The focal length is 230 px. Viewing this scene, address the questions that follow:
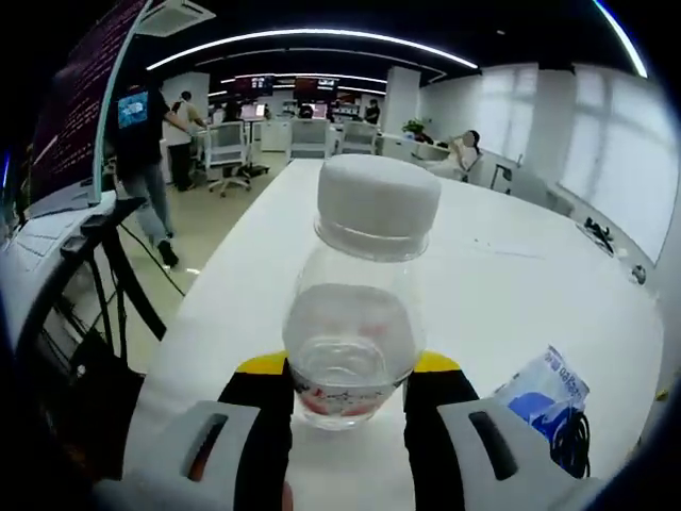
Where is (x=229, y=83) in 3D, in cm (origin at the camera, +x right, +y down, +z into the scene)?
(-199.9, -289.0, 255.9)

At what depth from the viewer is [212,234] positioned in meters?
1.74

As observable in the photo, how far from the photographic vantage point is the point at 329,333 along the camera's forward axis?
0.07m

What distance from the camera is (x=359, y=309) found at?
0.06m

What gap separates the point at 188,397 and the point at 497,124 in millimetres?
4355

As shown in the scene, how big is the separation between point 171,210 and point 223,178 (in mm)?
863

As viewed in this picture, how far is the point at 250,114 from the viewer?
259.1cm

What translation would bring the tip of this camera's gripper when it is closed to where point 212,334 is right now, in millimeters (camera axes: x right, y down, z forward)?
(-136, 30, 65)

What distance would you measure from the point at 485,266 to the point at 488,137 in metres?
3.99

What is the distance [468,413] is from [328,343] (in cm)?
5.2

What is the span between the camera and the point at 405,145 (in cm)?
277.5

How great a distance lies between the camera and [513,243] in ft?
1.50

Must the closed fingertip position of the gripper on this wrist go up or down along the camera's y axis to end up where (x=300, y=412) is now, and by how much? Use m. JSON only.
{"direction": "down", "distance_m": 0.074}

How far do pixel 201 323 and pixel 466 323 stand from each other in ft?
1.00

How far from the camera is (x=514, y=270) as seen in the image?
0.35 meters

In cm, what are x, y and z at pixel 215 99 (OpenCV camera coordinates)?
(-225.4, -264.9, 264.0)

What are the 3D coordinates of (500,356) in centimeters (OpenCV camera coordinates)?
(17.6, 11.6, 19.8)

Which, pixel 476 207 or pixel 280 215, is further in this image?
pixel 476 207

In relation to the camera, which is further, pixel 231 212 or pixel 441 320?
pixel 231 212

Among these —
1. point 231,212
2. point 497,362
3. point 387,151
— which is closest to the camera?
point 497,362

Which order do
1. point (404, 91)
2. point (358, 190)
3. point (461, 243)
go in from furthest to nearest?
point (404, 91) → point (461, 243) → point (358, 190)

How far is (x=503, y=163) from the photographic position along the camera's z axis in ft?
8.40

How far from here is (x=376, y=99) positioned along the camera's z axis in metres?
5.16

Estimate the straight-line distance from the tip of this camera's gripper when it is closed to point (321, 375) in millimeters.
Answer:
55

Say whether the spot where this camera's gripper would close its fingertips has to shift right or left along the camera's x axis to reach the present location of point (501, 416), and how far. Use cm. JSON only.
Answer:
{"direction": "right", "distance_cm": 5.1}

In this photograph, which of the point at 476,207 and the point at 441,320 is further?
the point at 476,207

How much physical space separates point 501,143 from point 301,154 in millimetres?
3095
